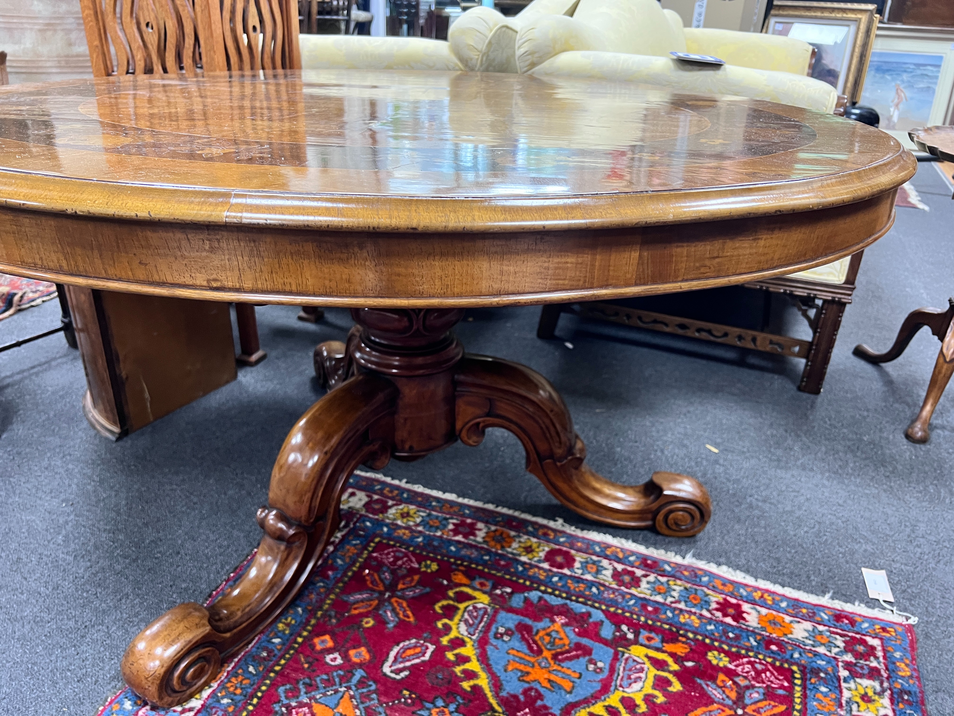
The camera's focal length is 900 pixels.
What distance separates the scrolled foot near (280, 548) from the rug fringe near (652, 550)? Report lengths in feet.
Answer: 1.7
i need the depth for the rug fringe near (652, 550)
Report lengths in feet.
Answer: 4.3
